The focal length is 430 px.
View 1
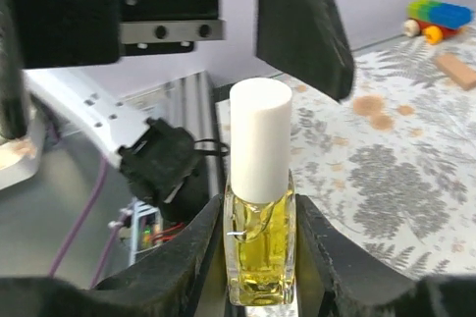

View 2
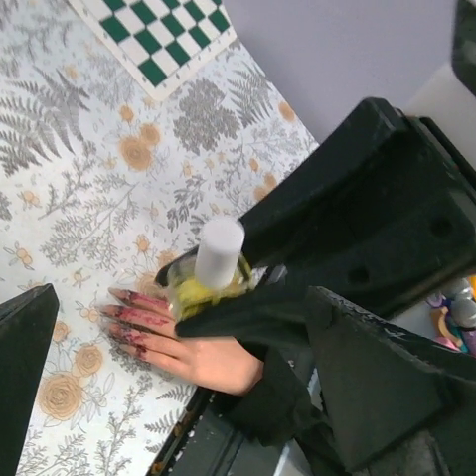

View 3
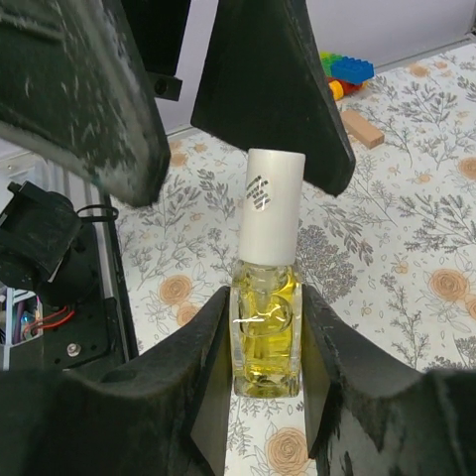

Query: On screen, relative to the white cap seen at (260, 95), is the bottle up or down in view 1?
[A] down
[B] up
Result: [A]
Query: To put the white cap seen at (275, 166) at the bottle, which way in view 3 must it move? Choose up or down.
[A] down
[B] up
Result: [A]
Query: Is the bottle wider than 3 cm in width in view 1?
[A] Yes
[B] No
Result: [B]
